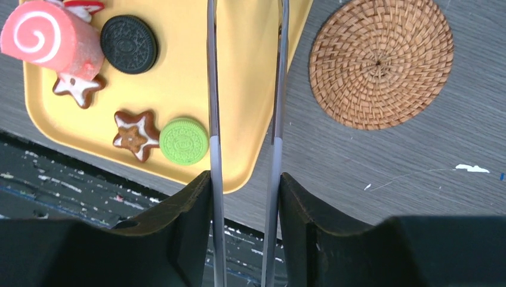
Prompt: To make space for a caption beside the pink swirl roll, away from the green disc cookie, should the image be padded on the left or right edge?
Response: left

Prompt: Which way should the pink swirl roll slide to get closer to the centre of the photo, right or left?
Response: right

